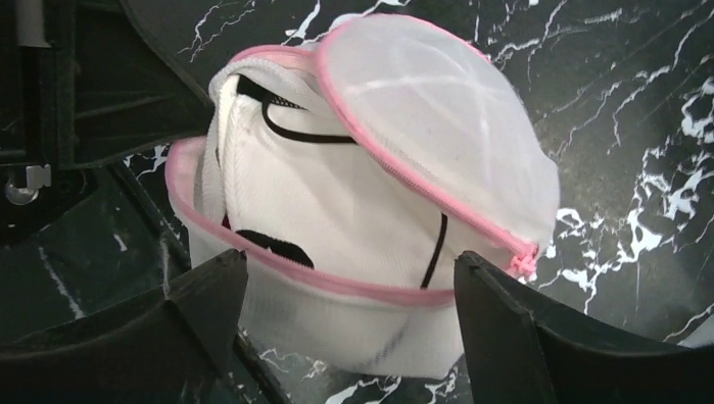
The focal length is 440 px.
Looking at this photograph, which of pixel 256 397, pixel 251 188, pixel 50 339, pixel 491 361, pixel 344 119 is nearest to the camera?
pixel 50 339

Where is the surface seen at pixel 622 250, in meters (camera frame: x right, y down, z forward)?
(0.171, 0.031, 0.277)

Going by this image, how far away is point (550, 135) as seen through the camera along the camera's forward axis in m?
0.286

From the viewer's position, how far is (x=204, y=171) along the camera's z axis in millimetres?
215

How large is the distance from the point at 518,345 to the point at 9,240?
0.317 m

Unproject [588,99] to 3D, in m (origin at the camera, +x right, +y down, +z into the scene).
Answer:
(0.154, -0.068, 0.288)

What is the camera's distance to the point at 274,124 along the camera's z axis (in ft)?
0.717

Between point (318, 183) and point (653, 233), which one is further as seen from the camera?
point (653, 233)

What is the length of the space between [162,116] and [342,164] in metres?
0.085

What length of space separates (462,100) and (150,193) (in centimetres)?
20.5

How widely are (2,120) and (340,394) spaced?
21.8 cm

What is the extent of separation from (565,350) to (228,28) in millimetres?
292

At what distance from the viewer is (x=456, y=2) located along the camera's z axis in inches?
11.65

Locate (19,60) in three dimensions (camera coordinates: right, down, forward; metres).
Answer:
(-0.099, -0.042, 0.133)

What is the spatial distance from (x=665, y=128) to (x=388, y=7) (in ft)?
0.658

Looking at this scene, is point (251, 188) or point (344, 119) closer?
point (344, 119)

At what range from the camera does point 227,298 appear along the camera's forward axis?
129mm

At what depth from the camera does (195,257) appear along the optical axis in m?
0.206

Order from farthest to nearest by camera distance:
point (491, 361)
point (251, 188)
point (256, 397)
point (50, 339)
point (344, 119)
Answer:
1. point (256, 397)
2. point (251, 188)
3. point (344, 119)
4. point (491, 361)
5. point (50, 339)

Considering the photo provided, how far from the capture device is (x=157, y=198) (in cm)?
28.4

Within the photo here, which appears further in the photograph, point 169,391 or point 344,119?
point 344,119

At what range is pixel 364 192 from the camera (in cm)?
21.9

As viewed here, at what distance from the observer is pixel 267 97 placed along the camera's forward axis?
0.720 ft
